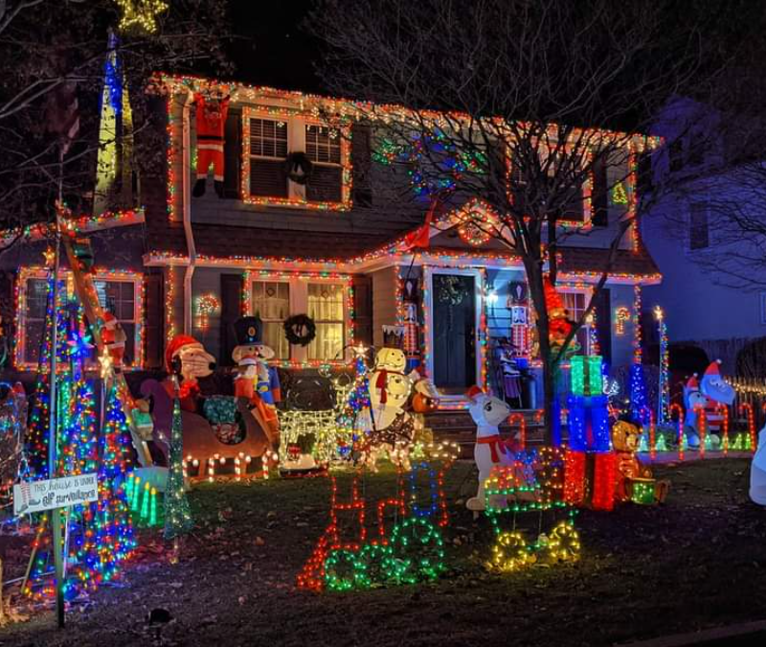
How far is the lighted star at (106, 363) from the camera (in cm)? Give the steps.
Edges: (104, 348), (106, 379)
Actual size ≈ 29.8 cm
Size in the image = √((106 - 104)² + (379 - 348)²) = 31 px
Focal length ≈ 840 px
Depth = focal length · actual size / size in the image = 840 · 29.8 / 31 = 807.5 cm
